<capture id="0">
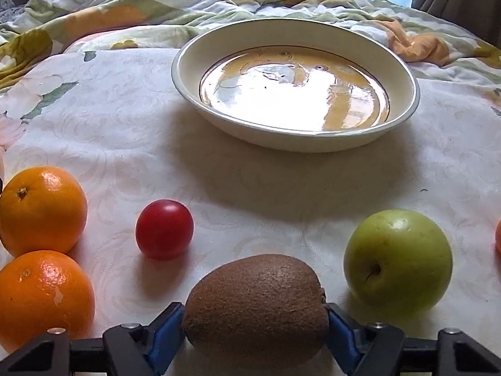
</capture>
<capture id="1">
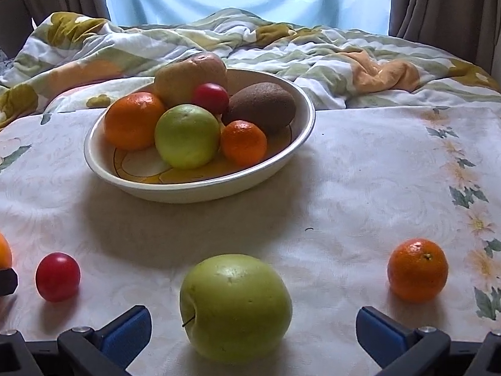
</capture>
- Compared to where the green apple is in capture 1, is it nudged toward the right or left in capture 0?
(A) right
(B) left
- A
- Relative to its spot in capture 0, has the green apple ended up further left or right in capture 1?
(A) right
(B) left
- B
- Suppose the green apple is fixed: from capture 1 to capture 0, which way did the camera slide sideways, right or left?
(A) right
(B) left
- B
